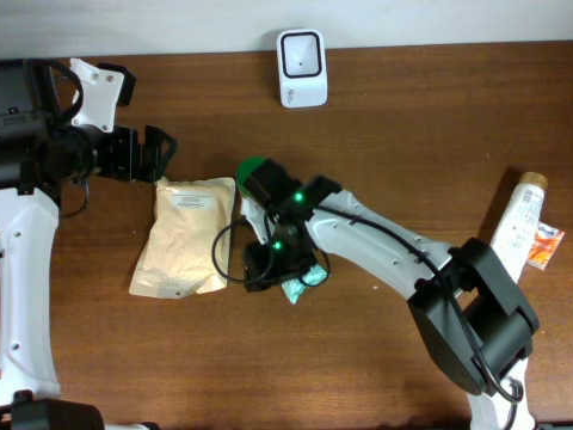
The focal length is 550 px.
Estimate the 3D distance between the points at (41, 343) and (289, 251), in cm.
36.8
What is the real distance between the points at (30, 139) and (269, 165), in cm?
30.4
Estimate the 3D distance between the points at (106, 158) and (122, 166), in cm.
2.1
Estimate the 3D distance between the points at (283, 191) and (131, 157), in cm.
19.1
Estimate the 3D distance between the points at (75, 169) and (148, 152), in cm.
9.2
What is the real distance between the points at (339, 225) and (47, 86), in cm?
33.1
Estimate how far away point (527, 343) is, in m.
0.52
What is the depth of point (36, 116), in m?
0.52
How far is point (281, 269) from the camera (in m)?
0.78
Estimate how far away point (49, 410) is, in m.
0.39
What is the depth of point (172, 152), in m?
0.71
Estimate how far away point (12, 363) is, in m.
0.41
